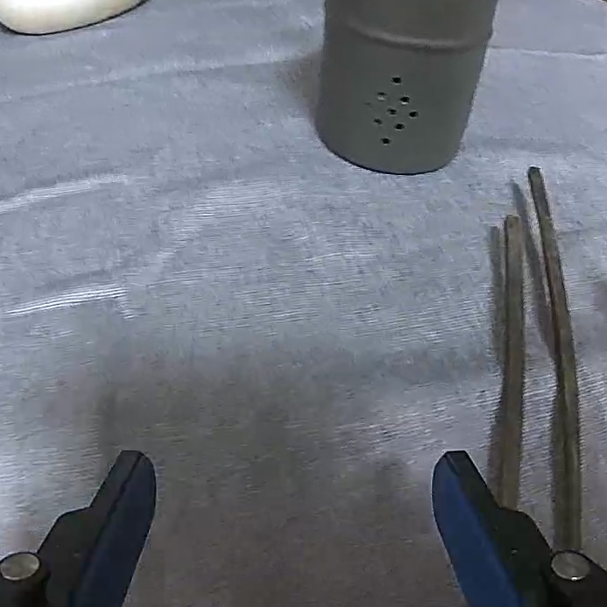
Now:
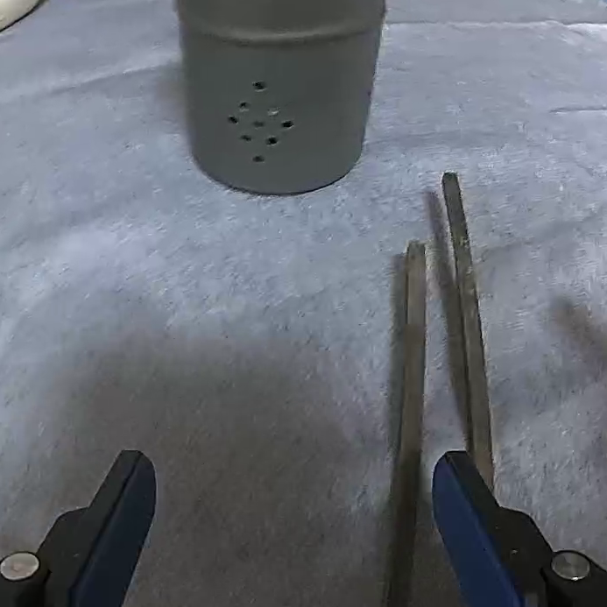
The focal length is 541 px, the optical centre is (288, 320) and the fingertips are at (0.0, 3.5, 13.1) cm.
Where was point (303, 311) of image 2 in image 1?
[423, 261]
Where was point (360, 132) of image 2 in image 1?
[461, 130]
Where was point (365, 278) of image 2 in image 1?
[470, 241]
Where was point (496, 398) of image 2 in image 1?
[577, 336]
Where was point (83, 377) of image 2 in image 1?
[240, 298]
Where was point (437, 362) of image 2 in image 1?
[529, 307]
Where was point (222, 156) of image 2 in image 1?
[352, 136]
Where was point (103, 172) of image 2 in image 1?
[240, 142]
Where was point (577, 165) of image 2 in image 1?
out of view
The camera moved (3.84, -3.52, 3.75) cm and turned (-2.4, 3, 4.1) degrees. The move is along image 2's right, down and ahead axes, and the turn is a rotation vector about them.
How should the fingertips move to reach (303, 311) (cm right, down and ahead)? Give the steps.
Match in image 1: (423, 261)
Lens distortion: small
With the camera's turn undone = (423, 261) rotated by (2.4, -3, -4.1) degrees = (389, 230)
Disparity in x = 389 - 303 = 86 px
Pixels from centre = 389 - 288 = 101 px
Depth = (focal length * move right - pixels from centre * move ahead) / disparity = (541 * 3.84 - 101 * 3.75) / 86 = (2077.44 - 378.75) / 86 = 1698.69 / 86 = 19.8 cm
Right of the camera = (x - centre x) * depth / focal length = (303 - 288) * 19.8 / 541 = 0.5 cm
Down from the camera = (y - centre y) * depth / focal length = (311 - 320) * 19.8 / 541 = -0.3 cm
From the fingertips = (right, down, depth) - fingertips = (0.5, -0.3, 19.8) - (0.0, 3.5, 13.1) = (0.5, -3.8, 6.7) cm
If I closed now, would that point be between the fingertips? no
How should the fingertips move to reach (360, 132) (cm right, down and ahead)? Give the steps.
Match in image 1: (461, 130)
Lens distortion: too large to triangulate
Depth by eye: about 22.2 cm
Right of the camera: about 3.1 cm
Down from the camera: about -8.1 cm
From the fingertips = (right, down, depth) - fingertips = (3.1, -8.1, 22.2) - (0.0, 3.5, 13.1) = (3.1, -11.6, 9.1) cm
If I closed now, would that point be between the fingertips? no
